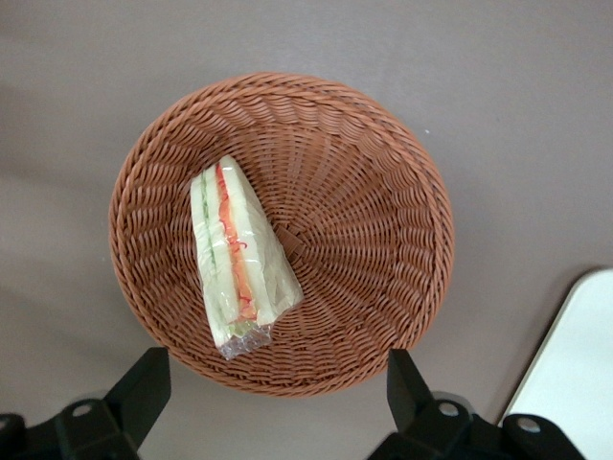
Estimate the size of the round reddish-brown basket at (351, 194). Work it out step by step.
True size ≈ 28.6 cm
Edge pixels: (110, 234), (452, 234)
Apparent size = 452 - 110 = 342 px
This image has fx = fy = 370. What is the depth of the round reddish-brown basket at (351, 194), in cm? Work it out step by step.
Distance = focal length × true size / apparent size = 370 × 28.6 / 342 = 30.9 cm
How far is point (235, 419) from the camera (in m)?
0.45
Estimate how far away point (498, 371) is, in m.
0.41
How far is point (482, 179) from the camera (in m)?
0.34
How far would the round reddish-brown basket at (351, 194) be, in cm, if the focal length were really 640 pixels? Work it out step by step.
Distance = focal length × true size / apparent size = 640 × 28.6 / 342 = 53.5 cm
